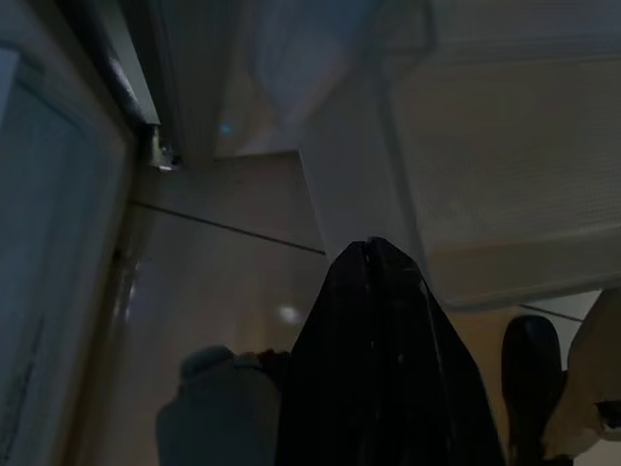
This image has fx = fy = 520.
Q1. Tell me the distance between the surface at (229, 248) and the surface at (159, 281). [cm]
A1. 8.4 centimetres.

Q2. What's the distance between the surface at (594, 215) and the surface at (587, 429), in cm?
A2. 28.2 centimetres.

Q3. Depth check: which is nearer the camera, the surface at (122, 328) or the surface at (587, 429)?
A3. The surface at (587, 429).

Q4. What is the depth value of the surface at (606, 51), in cm?
A4. 26.8 centimetres.

Q5. What depth would a depth sensor at the camera report for the surface at (229, 248), in cm?
A5. 59.7 centimetres.

Q6. how far away is the surface at (159, 281) from the camera in this shot
[cm]
A6. 57.7 centimetres.

